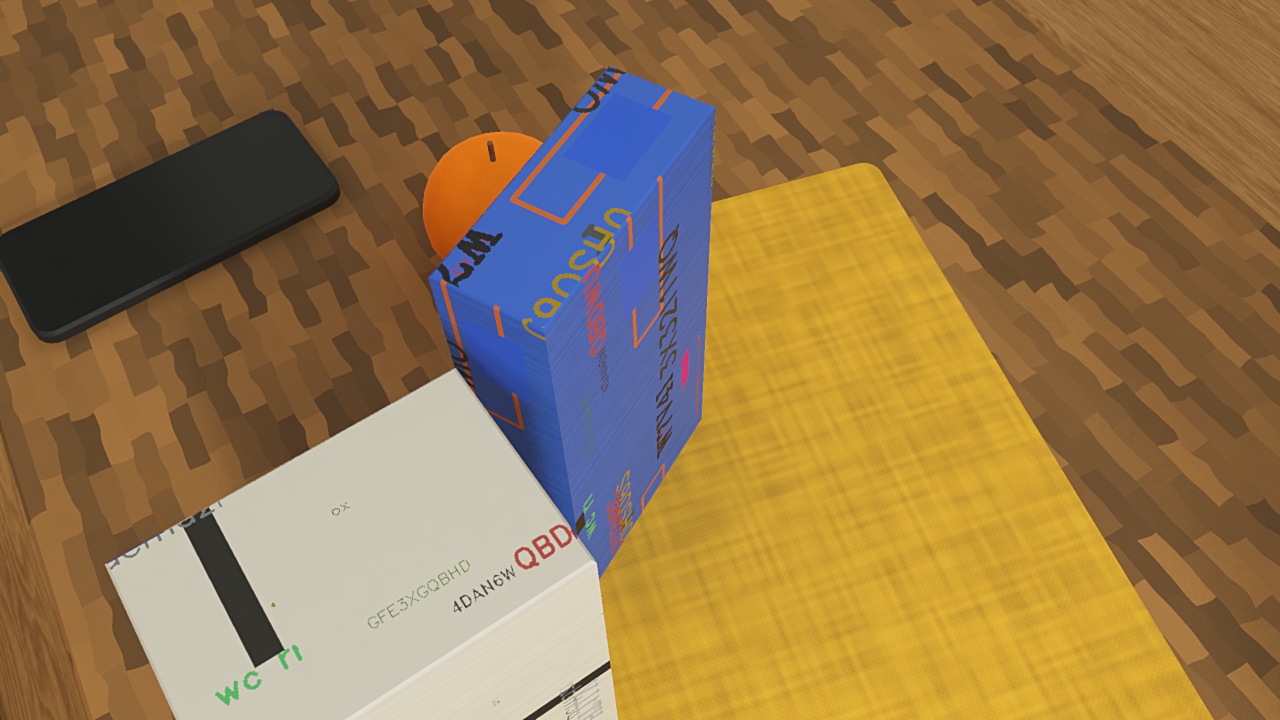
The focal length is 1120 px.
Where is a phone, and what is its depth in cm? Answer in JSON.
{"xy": [163, 224], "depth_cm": 52.8}
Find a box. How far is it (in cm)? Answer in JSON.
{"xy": [593, 302], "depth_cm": 30.2}
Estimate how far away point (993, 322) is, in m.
0.497
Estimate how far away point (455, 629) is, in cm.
24.8
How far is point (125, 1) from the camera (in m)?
0.630
